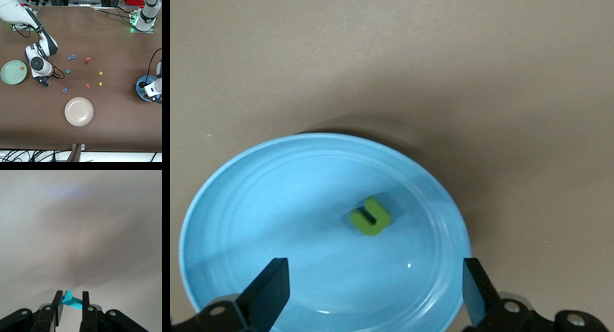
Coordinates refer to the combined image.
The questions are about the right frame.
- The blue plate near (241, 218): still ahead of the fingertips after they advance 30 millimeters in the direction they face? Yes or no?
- yes
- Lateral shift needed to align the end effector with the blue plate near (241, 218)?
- left: 9.9 centimeters
